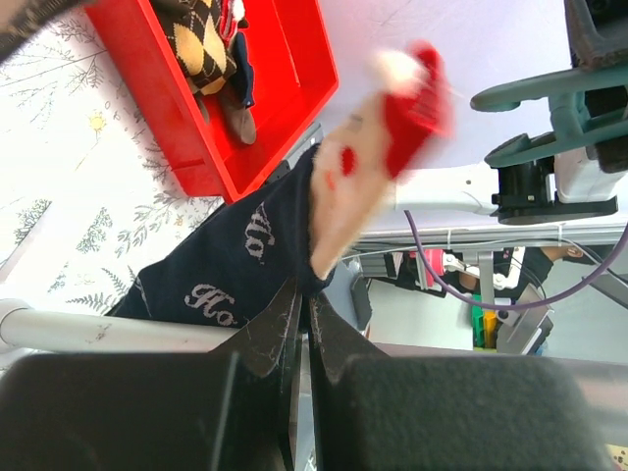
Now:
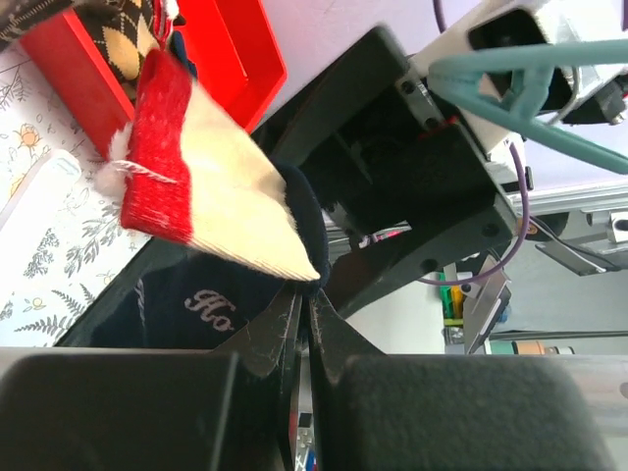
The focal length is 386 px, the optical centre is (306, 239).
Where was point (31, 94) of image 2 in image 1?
[103, 82]
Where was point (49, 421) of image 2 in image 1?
on the gripper
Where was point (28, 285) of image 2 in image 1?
[81, 260]
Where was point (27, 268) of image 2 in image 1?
[82, 244]
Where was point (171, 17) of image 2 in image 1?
[236, 18]
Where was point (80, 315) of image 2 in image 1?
[124, 295]
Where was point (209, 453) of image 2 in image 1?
on the gripper
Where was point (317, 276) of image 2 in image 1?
moved
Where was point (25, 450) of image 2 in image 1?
on the gripper
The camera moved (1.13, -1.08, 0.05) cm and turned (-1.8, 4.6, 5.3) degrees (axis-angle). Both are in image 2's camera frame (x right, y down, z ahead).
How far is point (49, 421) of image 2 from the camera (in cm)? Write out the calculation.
In image 1: it moves with the camera, so can't triangulate
Depth ~ 3.1 cm
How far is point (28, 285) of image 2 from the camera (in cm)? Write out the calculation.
In image 1: (81, 260)
Lens distortion: small
With the camera's turn undone = (81, 260) rotated by (1.8, -4.6, -5.3) degrees = (40, 272)
Shift in y = 272 - 285 = -13 px
Pixels from centre = 272 - 239 = 33 px
Depth = (focal length * move down - pixels from centre * move ahead) / shift = (386 * (-1.08) - 33 * 0.05) / (-13) = (-416.88 - 1.65) / (-13) = -418.53 / (-13) = 32.2 cm
